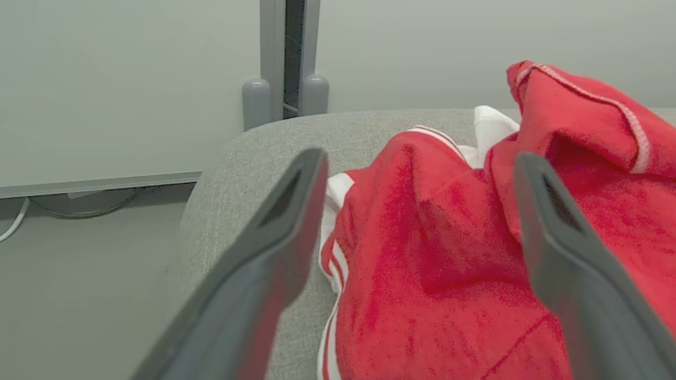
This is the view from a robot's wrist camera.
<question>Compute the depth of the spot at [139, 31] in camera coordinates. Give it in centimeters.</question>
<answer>60.0 cm</answer>
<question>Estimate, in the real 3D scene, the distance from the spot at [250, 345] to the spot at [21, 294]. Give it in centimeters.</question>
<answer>73.8 cm</answer>
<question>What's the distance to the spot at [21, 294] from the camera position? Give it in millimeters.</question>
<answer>689 mm</answer>
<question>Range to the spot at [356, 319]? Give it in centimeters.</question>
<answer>20.1 cm</answer>
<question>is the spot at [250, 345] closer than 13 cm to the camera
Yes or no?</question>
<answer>Yes</answer>
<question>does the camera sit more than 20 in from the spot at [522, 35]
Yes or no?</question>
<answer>Yes</answer>
